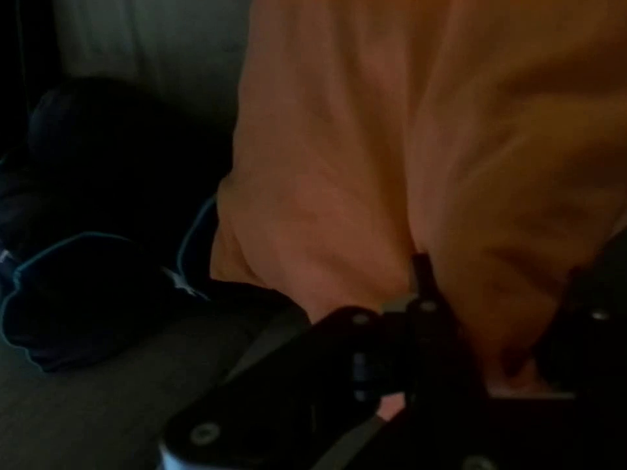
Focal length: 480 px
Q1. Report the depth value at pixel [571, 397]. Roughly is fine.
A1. 83 millimetres

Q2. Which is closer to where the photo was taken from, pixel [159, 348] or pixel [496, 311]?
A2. pixel [496, 311]

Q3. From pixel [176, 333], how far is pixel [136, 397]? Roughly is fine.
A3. 79 millimetres

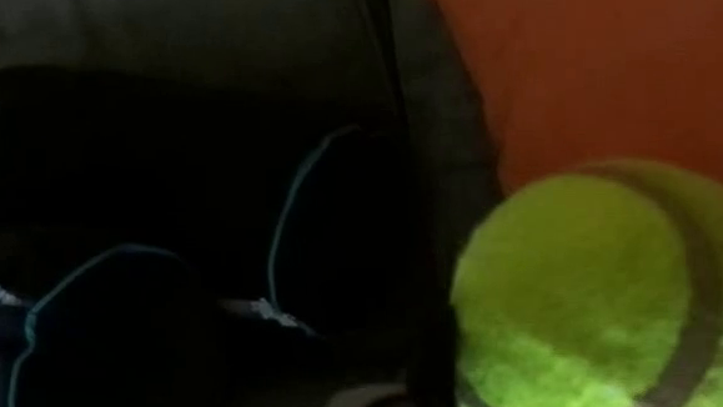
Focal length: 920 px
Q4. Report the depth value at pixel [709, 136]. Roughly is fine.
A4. 453 millimetres

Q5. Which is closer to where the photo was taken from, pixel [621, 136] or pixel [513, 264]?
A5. pixel [513, 264]

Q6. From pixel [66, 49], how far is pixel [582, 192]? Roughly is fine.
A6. 769 millimetres

